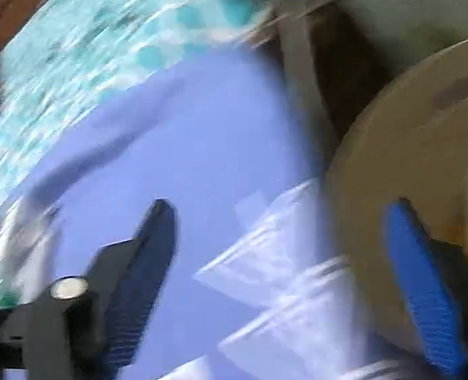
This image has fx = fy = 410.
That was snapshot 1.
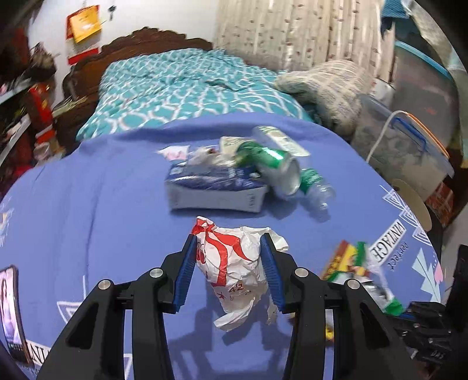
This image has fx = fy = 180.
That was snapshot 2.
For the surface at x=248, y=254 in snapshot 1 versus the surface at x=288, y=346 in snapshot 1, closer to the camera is the surface at x=288, y=346 in snapshot 1.
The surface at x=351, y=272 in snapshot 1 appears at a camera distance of 19.6 cm.
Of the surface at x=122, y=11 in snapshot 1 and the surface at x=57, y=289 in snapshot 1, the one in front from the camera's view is the surface at x=57, y=289 in snapshot 1.
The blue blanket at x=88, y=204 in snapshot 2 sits 22.1 cm from the camera.
